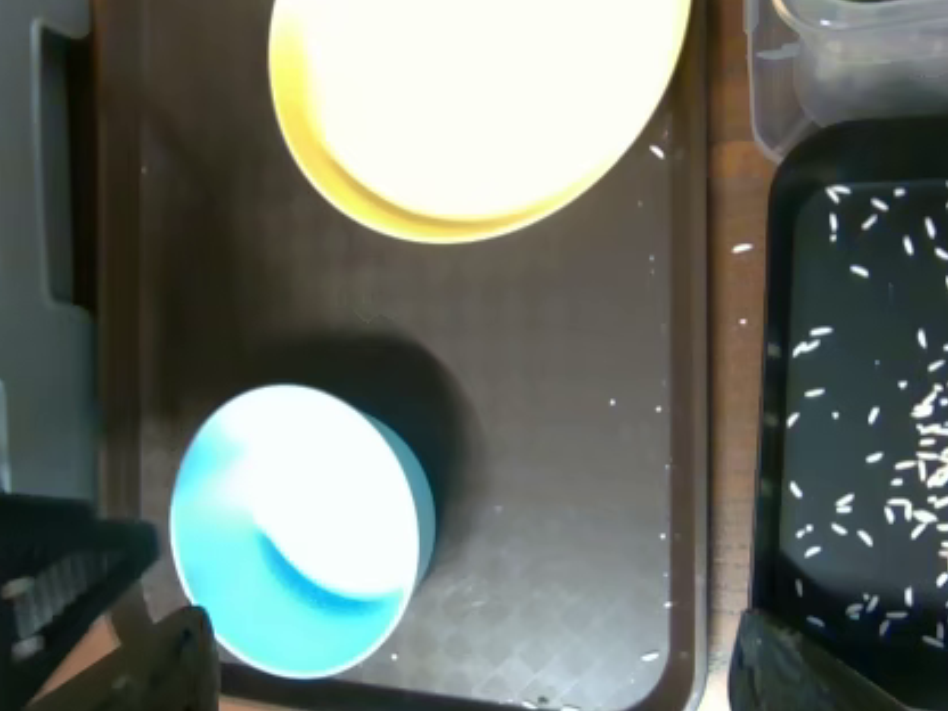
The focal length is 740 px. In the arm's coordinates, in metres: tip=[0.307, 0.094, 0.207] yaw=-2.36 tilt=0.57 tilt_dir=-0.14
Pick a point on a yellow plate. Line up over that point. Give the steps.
Yellow plate: pixel (459, 112)
Going straight down, the gripper lands at: (660, 498)
Offset right in the picture ≈ -0.085 m
Offset up in the picture ≈ 0.164 m
Picture right, in the arm's axes = (cos(yaw), sin(yaw)) = (cos(-2.36), sin(-2.36)) = (-0.710, -0.704)
Picture up, in the arm's axes = (-sin(yaw), cos(yaw)) = (0.704, -0.710)
Move = offset right · picture right + offset up · picture up = -0.085 · (-0.710, -0.704) + 0.164 · (0.704, -0.710) = (0.176, -0.057) m
Goal = tip + move = (0.307, 0.094) + (0.176, -0.057) = (0.483, 0.037) m
Length of the move = √(0.176² + (-0.057)²) = 0.185 m
Lined up before moving (within 0.02 m)? 0.185 ≥ 0.02, so no
